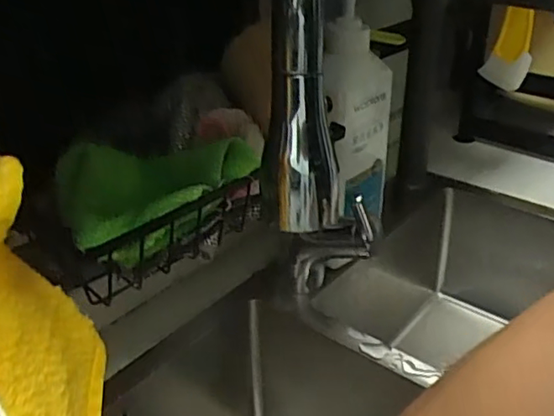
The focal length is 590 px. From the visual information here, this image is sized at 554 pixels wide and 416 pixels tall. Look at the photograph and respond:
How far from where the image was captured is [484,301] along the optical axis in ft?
2.94

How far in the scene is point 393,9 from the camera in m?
0.68

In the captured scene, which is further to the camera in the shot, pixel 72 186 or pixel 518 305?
pixel 518 305

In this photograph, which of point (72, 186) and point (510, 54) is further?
point (510, 54)

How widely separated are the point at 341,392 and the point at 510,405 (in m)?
0.30

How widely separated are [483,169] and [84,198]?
25.30 inches

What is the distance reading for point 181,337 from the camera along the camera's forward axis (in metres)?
0.58

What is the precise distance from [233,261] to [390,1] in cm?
34.1

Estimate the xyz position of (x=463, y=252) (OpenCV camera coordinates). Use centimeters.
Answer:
(27.1, 6.4, 85.3)

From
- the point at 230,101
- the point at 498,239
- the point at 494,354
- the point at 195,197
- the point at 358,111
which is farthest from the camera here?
the point at 498,239

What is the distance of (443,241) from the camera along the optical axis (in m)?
0.84

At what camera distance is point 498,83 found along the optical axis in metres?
0.84

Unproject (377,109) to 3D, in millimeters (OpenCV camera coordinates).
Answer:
(98, -97, 576)

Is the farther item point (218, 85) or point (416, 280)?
point (416, 280)

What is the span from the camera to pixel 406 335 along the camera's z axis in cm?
78.9

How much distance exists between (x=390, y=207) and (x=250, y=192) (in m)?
0.42

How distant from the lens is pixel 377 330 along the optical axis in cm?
78.3

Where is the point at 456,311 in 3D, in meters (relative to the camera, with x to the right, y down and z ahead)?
(0.254, 0.147, 0.836)

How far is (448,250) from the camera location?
2.788ft

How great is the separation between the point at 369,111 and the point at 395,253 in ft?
1.05

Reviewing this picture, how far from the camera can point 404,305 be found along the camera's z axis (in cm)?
82.7

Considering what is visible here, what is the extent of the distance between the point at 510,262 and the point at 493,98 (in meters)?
0.25

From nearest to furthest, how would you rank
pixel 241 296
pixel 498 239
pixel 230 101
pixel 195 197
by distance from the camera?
pixel 195 197 < pixel 230 101 < pixel 241 296 < pixel 498 239
